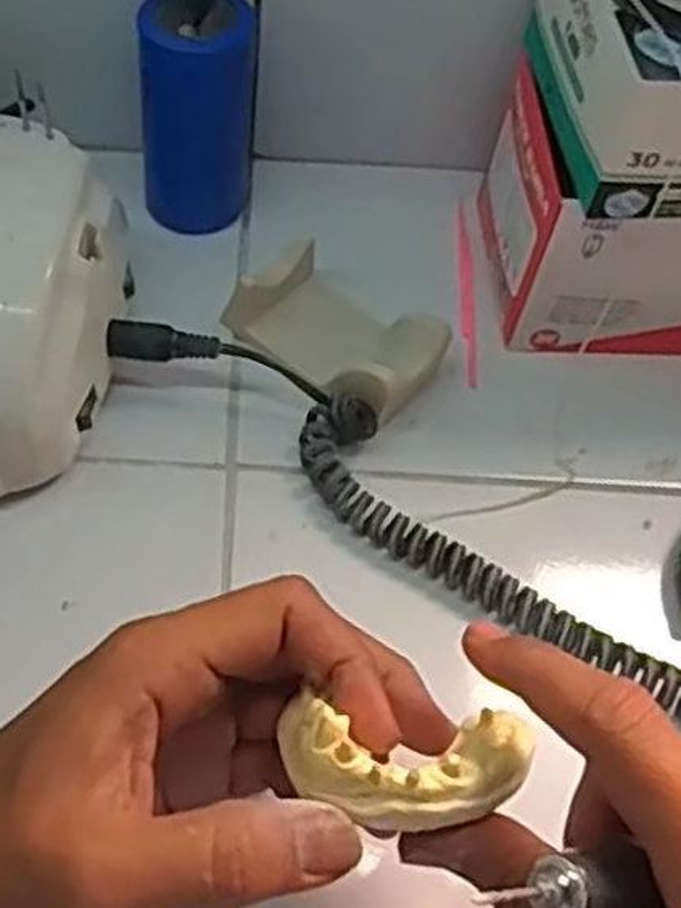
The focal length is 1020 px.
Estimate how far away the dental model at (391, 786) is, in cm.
27.2
